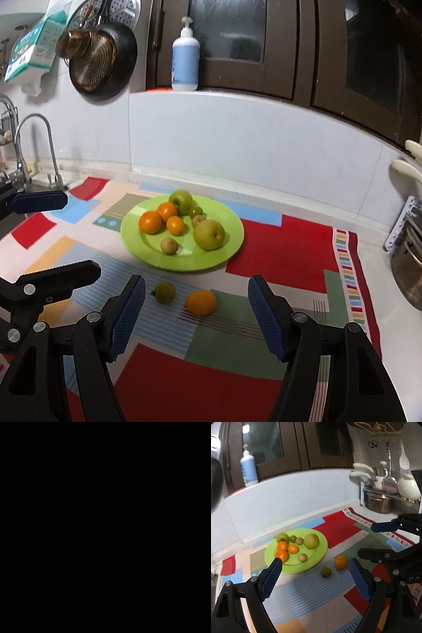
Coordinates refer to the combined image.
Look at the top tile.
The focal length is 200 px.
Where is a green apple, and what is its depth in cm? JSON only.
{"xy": [181, 200], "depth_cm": 38.1}
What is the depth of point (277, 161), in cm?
37.8
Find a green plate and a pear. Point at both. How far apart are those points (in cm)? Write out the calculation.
Green plate: pixel (225, 247), depth ≈ 31.9 cm
Pear: pixel (210, 234), depth ≈ 30.1 cm
Difference across the image ≈ 3.5 cm
Depth difference = 31.9 - 30.1 = 1.8 cm
Distance = sqrt(difference across the image^2 + depth difference^2) = sqrt(3.5^2 + 1.8^2) = 3.9 cm
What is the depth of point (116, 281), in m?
0.265
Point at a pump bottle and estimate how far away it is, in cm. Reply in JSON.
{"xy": [186, 55], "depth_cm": 30.8}
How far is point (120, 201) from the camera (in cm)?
44.6
